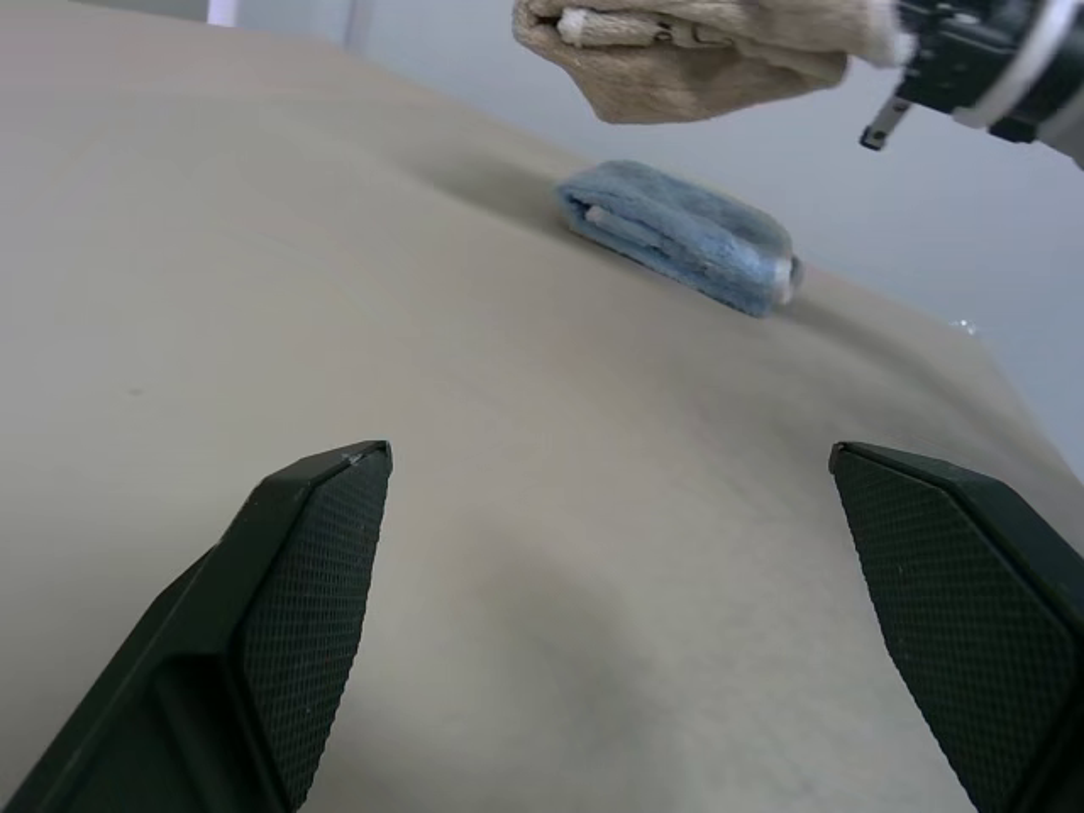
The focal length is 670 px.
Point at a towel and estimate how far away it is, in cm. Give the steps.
Position in the image: (693, 51)
Endpoints: (549, 62), (903, 62)
Apparent size = 903 - 549 = 354 px
True size ≈ 14.5 cm
Distance from the camera = focal length × true size / apparent size = 670 × 14.5 / 354 = 27.4 cm
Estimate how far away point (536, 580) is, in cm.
16.2
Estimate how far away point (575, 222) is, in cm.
44.9
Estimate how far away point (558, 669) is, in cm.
14.1
